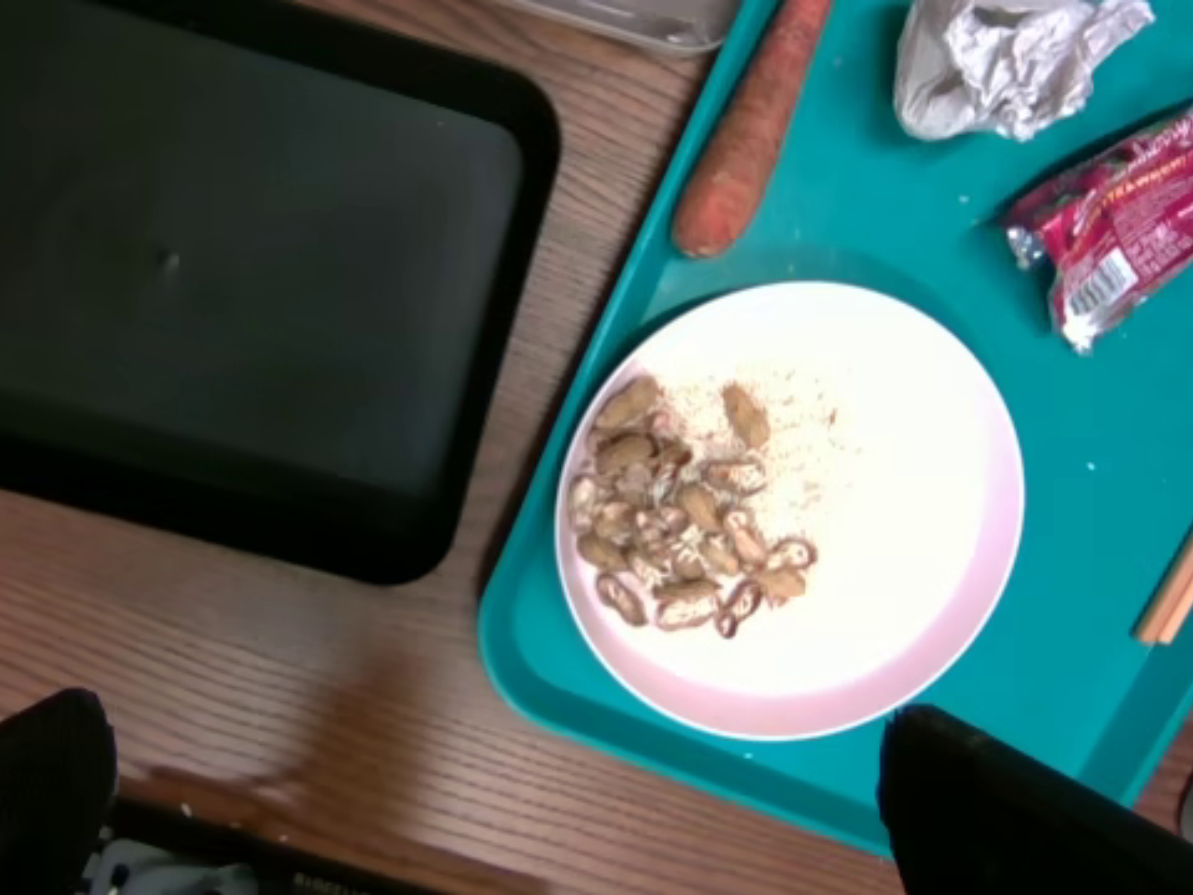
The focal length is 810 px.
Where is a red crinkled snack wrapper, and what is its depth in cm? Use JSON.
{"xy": [1129, 212], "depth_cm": 29.3}
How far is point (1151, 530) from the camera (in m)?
0.34
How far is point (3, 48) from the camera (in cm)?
29.2
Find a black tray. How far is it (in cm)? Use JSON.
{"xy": [125, 232], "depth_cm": 30.5}
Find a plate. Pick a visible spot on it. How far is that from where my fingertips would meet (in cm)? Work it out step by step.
Where the fingertips would meet: pixel (491, 736), depth ≈ 9.5 cm
Plate: pixel (891, 456), depth ≈ 32.7 cm
Forward = object depth − fingertip depth = 32.7 − 9.5 = 23.2 cm
Right of the fingertips ≈ 16.0 cm
Down from the fingertips ≈ -3.2 cm
Distance = √(forward² + right² + down²) = √(23.2² + 16.0² + (-3.2)²) = 28.4 cm
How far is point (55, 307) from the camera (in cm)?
30.9
